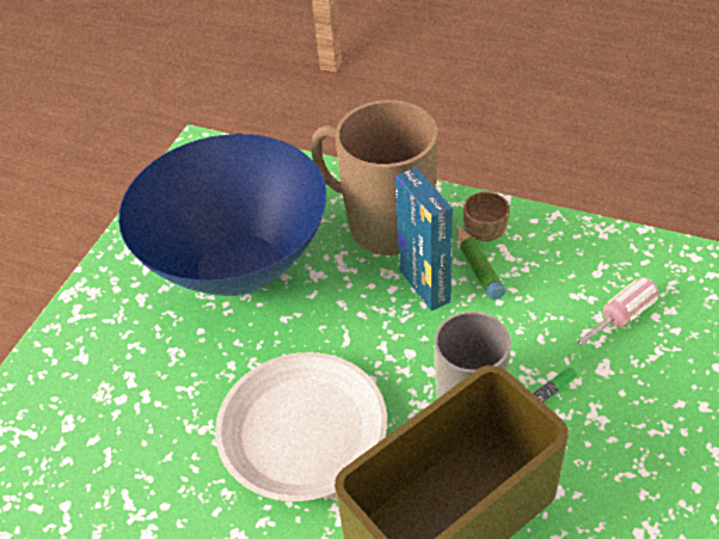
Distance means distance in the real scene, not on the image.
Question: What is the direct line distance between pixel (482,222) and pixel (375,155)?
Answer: 11.5 centimetres.

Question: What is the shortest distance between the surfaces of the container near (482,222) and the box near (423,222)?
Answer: 5.5 centimetres.

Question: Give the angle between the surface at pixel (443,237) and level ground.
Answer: 90 degrees.

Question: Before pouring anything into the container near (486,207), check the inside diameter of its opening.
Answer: 3.8 centimetres.

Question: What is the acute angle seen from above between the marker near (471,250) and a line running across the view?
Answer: 71 degrees.

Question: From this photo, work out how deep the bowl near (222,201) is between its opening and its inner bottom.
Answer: 7.8 centimetres.

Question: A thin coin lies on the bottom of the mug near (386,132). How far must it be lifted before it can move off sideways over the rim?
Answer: 10.9 centimetres.

